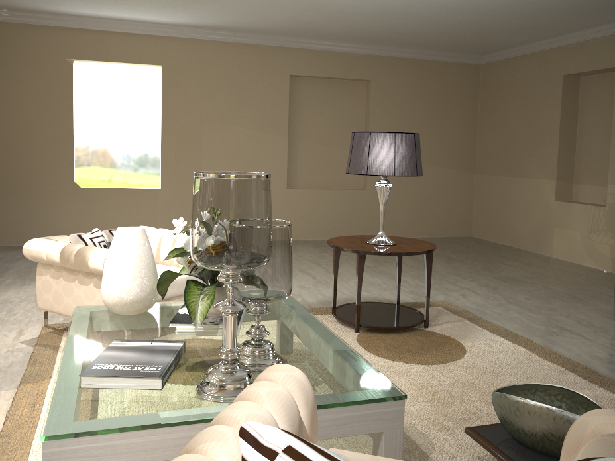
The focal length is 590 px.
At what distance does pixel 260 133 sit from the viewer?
22.0ft

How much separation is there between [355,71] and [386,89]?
1.47 ft

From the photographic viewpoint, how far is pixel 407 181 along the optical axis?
7.37 meters

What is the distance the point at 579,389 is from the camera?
8.95ft

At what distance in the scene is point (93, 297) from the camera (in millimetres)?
2982

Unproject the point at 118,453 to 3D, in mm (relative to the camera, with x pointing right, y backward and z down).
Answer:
(-511, -1620, 601)

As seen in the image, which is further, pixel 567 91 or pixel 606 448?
pixel 567 91

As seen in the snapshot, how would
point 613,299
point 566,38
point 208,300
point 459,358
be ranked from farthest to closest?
point 566,38, point 613,299, point 459,358, point 208,300

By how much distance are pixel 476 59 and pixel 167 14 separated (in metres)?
3.94

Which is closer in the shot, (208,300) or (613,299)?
(208,300)

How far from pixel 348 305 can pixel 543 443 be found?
2161mm

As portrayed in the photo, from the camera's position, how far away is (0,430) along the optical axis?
7.22 feet

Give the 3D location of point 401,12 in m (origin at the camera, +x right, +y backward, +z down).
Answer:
(0.87, -5.34, -2.01)

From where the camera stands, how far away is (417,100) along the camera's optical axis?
7267mm

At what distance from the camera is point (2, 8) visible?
5.70m

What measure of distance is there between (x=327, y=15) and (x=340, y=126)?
181 cm

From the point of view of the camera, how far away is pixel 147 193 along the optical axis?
21.1 ft

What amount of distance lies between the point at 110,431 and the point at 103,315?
11.8 feet

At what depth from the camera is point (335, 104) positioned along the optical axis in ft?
23.3

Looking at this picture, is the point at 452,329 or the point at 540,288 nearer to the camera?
the point at 452,329

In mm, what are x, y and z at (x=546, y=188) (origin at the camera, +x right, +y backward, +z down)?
(2617, -6409, -462)

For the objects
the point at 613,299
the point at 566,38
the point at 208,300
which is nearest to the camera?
the point at 208,300

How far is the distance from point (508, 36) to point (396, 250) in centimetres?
393
